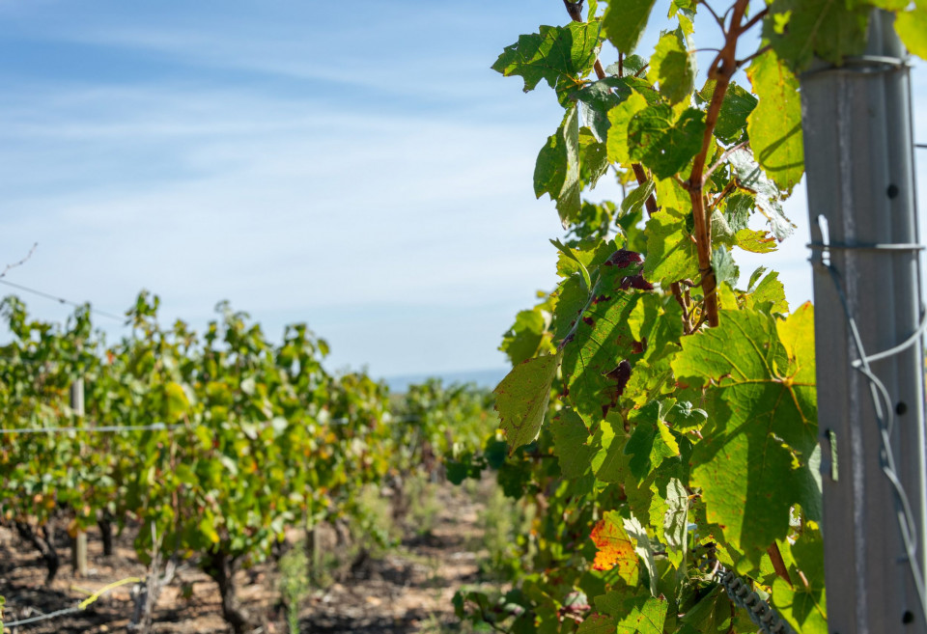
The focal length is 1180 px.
<question>Compute the depth of the green grape leaf at <754, 423> in camera coordinates. (in mm) Number only.</question>
<answer>762</answer>
<question>Which one's further back, the spot at pixel <909, 400> or the red-tinged leaf at <614, 548>?</question>
<answer>red-tinged leaf at <614, 548></answer>
<question>What's the depth to the spot at pixel <857, 97>, in mm? Number only.</question>
<answer>691</answer>
<question>how far the red-tinged leaf at <614, 548> from the green grape leaf at <754, 423>
(in mm) Number only.</question>
<answer>283</answer>
<question>Give the depth of the spot at pixel <889, 522> relative to the camera. (in mm) Number only.</question>
<answer>686</answer>
